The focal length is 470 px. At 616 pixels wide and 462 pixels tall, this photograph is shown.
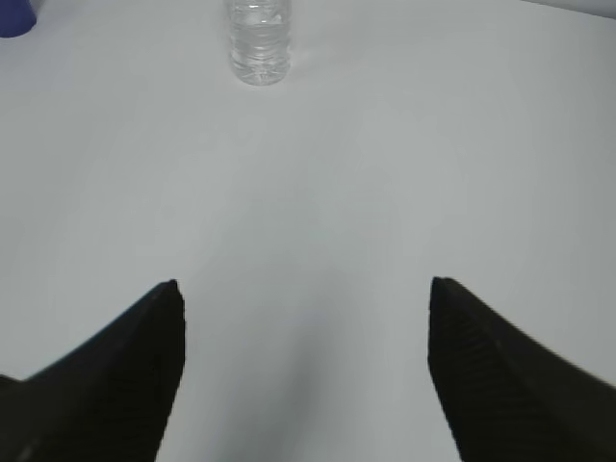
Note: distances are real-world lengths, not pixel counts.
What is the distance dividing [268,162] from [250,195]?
40 millimetres

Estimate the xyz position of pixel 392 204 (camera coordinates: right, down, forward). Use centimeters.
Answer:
(7.2, -0.8, 41.5)

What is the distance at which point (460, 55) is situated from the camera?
52.9 cm

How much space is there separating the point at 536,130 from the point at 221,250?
0.328 meters

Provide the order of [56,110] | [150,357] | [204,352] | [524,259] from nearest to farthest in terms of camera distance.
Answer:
[150,357], [204,352], [524,259], [56,110]

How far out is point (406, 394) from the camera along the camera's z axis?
330 millimetres

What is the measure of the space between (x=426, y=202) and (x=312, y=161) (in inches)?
4.34

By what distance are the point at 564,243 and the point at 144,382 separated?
0.394 m

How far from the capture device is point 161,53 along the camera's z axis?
1.668 feet

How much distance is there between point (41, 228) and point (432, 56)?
424mm

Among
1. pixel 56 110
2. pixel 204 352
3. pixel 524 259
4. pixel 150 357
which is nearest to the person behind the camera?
pixel 150 357

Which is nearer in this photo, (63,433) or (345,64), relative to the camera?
(63,433)

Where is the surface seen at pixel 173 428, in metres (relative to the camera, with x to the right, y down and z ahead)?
(-0.090, 0.142, 0.313)

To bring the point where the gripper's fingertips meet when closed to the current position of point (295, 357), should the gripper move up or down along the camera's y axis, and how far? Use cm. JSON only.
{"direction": "down", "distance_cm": 7.8}

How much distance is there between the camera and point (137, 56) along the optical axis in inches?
19.87

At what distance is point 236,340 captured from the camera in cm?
34.6

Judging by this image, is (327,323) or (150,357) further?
(327,323)

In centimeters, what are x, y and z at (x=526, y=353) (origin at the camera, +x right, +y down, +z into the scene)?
(3.8, 2.5, 8.4)

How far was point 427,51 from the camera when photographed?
0.530 m

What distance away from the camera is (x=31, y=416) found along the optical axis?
6.6cm

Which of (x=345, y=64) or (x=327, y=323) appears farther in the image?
(x=345, y=64)

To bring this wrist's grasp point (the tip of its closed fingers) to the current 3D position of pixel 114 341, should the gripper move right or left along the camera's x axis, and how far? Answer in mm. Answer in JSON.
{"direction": "left", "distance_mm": 35}

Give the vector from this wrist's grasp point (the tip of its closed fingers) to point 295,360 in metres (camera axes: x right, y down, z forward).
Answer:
(-0.009, 0.080, 0.219)

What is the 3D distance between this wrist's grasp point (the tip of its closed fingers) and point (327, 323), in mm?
241

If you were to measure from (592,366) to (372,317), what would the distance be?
0.532 feet

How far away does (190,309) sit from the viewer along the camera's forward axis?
356mm

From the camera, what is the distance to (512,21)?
22.23 inches
